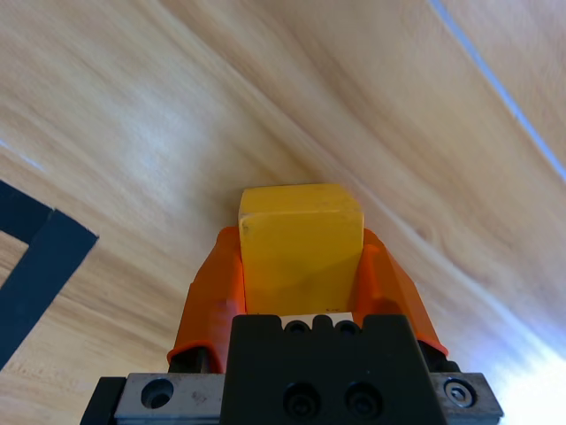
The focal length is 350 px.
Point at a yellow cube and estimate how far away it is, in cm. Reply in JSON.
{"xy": [302, 230], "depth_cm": 11.4}
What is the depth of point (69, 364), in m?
0.167
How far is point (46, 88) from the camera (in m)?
0.120
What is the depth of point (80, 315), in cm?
15.7
